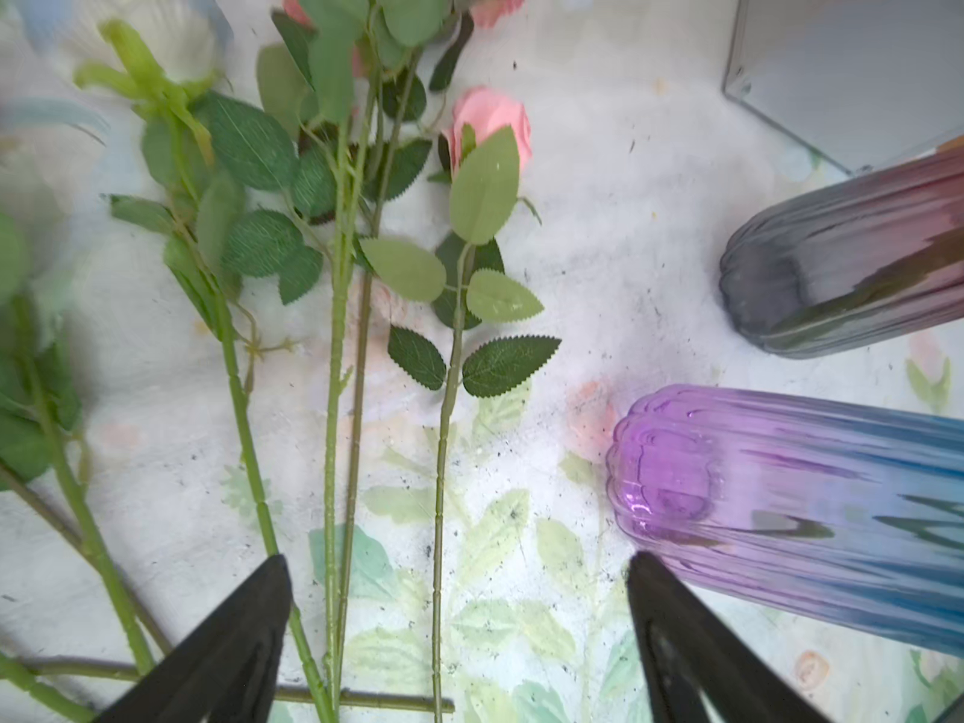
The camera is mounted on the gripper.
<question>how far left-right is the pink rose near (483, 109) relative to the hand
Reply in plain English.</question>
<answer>1.0 cm right.</answer>
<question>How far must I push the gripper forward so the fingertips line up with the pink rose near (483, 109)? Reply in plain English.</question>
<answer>About 19.2 cm.</answer>
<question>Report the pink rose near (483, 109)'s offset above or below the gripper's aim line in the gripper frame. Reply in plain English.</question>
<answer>Move the gripper 9.8 cm up.</answer>
